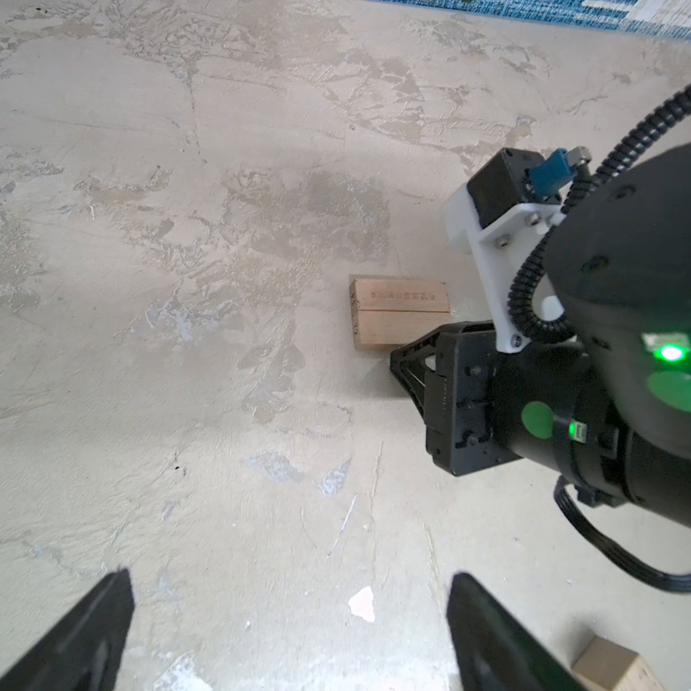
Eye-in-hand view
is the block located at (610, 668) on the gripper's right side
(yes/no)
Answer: Yes
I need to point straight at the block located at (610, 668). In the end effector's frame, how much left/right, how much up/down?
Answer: Right: 0.195 meters / down: 0.186 meters
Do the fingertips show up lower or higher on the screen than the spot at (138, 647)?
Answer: Higher
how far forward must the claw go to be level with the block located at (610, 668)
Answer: 0.062 meters
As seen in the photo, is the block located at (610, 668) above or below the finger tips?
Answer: Below
